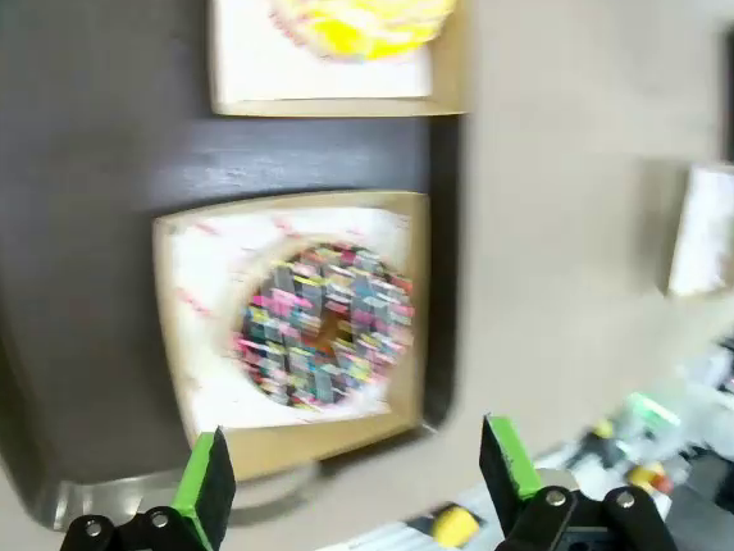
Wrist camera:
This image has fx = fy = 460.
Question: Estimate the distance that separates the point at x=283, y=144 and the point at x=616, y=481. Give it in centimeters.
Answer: 100.1 centimeters

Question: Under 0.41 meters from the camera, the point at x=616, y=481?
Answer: nope

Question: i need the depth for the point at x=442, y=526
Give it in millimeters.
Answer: 556 millimeters

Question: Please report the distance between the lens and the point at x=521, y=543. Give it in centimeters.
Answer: 8.0 centimeters

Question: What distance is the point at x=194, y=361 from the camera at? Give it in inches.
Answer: 9.3 inches

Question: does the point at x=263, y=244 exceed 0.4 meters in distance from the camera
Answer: nope

